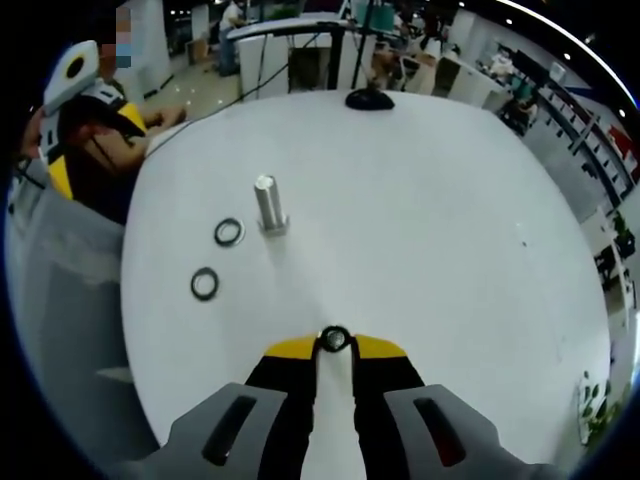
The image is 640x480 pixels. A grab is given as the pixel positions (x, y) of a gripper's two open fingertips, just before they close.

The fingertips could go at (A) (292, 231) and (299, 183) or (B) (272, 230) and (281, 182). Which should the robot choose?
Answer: B

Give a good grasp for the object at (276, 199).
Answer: [[241, 206], [299, 204]]

